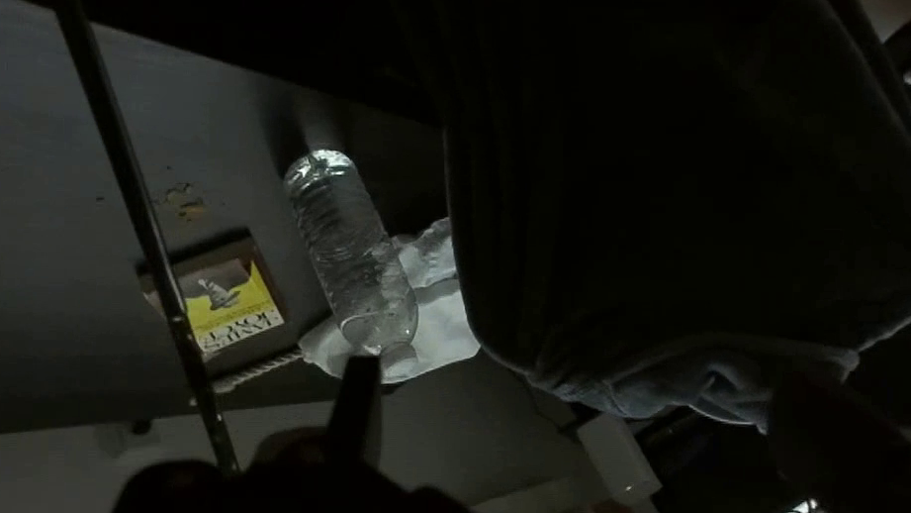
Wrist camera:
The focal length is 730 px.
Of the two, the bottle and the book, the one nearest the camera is the bottle.
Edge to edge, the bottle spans 6.1 centimetres.
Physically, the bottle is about 17.9 centimetres in length.
